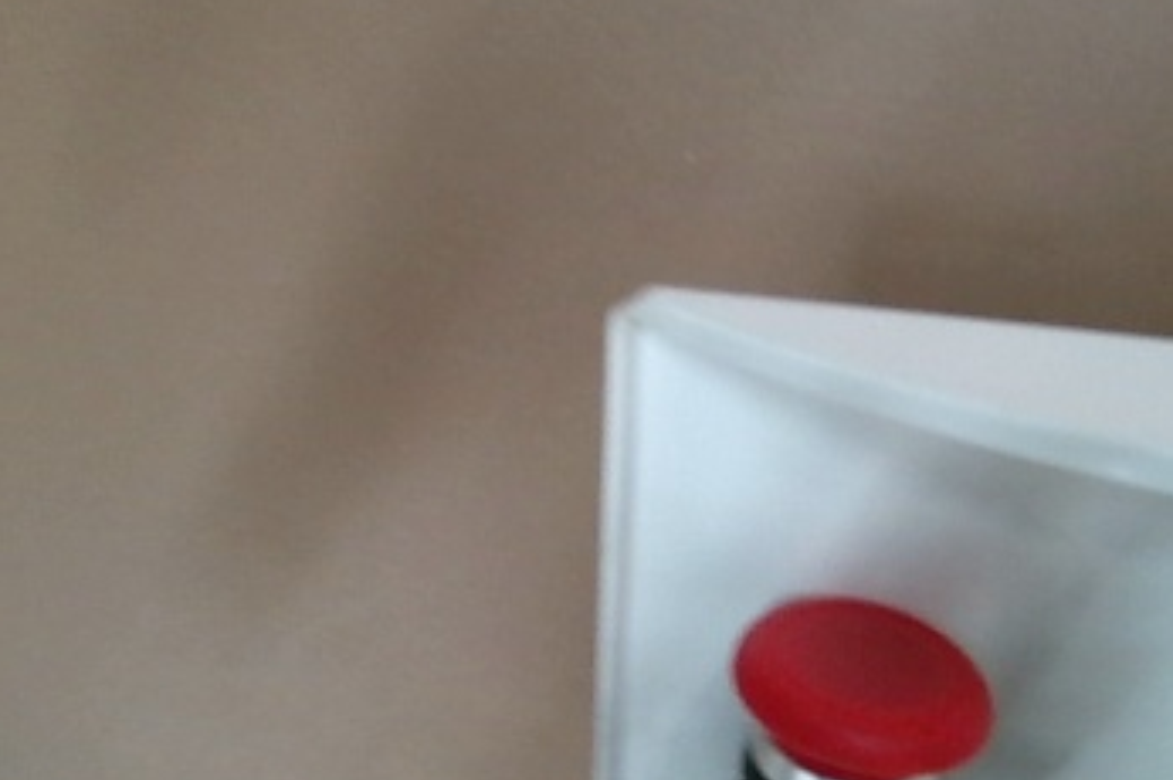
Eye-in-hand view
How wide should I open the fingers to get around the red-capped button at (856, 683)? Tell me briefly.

Roughly 1.5 inches.

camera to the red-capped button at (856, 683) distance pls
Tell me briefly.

Around 7.7 inches.

